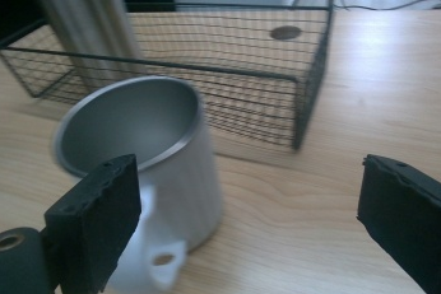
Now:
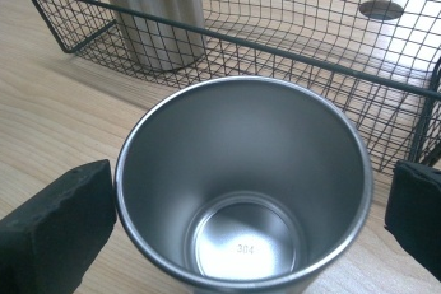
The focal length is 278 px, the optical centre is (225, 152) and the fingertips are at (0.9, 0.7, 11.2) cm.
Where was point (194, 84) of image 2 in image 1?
[106, 89]
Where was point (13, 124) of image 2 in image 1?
out of view
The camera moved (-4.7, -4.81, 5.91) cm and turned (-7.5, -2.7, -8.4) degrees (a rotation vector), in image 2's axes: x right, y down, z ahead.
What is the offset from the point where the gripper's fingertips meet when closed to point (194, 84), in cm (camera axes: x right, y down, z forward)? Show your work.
In image 1: (106, 89)
Lens distortion: small
Corrected for the turn = (106, 89) rotated by (7.5, 2.7, 8.4) degrees = (130, 35)
Shift in x = 130 - 194 = -64 px
Pixels from centre = 130 - 225 = -95 px
Depth = (focal length · move right - pixels from centre · move ahead) / shift = (278 · (-4.7) - (-95) · 5.91) / (-64) = (-1306.6 - (-561.45)) / (-64) = -745.15 / (-64) = 11.6 cm
Right of the camera = (x - centre x) · depth / focal length = (194 - 225) · 11.6 / 278 = -1.3 cm
Down from the camera = (y - centre y) · depth / focal length = (84 - 152) · 11.6 / 278 = -2.8 cm
Offset = (right, down, depth) - fingertips = (-1.3, -2.8, 11.6) - (0.9, 0.7, 11.2) = (-2.2, -3.5, 0.4) cm
Between the fingers? no
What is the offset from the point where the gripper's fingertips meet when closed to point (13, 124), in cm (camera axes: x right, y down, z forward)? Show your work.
In image 1: out of view, so can't triangulate
Depth by eye ≈ 26.8 cm
Right of the camera ≈ -20.6 cm
Down from the camera ≈ -2.8 cm
Offset = (right, down, depth) - fingertips = (-20.6, -2.8, 26.8) - (0.9, 0.7, 11.2) = (-21.5, -3.5, 15.6) cm
Between the fingers? no
